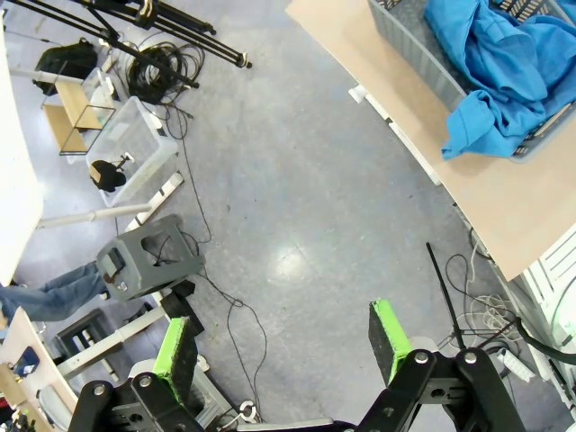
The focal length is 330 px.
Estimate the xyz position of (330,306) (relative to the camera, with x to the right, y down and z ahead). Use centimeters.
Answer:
(19.6, 40.9, 145.9)

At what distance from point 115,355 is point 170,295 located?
3.151 feet

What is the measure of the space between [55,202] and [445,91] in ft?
8.936

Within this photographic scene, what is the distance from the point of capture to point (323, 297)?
146.4 centimetres

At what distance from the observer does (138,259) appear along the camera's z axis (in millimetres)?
1313

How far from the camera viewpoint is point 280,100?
140.4 cm

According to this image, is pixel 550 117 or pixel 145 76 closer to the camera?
pixel 550 117

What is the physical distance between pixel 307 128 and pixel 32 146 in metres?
2.520

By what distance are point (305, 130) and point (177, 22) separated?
775mm

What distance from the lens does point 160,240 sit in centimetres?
170.6

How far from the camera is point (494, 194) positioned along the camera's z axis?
1.416ft

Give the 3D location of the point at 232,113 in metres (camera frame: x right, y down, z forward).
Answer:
(-0.266, -0.495, 1.485)

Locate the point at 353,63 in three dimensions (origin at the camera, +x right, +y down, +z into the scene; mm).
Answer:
(103, -244, 470)

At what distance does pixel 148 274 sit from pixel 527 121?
1.407 metres

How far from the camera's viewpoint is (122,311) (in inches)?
75.62

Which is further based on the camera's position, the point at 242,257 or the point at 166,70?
the point at 242,257

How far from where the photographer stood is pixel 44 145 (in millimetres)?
2152

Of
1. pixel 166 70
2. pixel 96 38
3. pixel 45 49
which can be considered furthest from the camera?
pixel 45 49

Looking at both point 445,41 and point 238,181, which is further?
point 238,181

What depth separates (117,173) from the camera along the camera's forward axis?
1.658m

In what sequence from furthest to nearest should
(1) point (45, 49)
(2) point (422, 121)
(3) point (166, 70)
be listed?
1. (1) point (45, 49)
2. (3) point (166, 70)
3. (2) point (422, 121)

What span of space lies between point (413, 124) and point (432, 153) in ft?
0.171

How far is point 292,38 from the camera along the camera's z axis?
4.407ft
